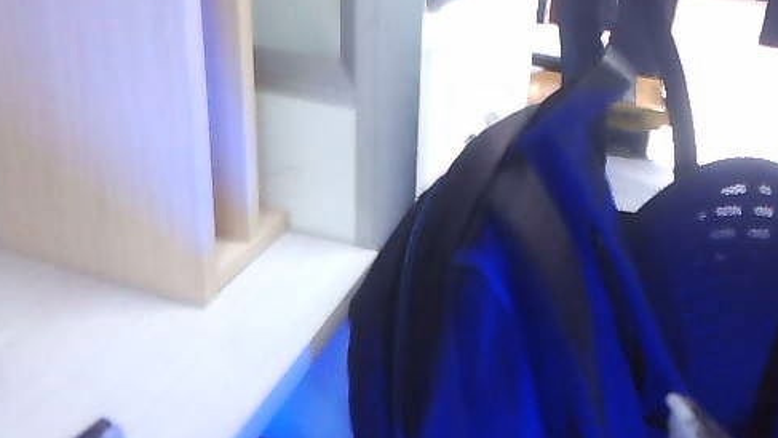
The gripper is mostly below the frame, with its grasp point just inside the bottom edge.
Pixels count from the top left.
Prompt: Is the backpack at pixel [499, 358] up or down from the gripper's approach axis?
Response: down

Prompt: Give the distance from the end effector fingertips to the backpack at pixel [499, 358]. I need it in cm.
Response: 29.3 cm

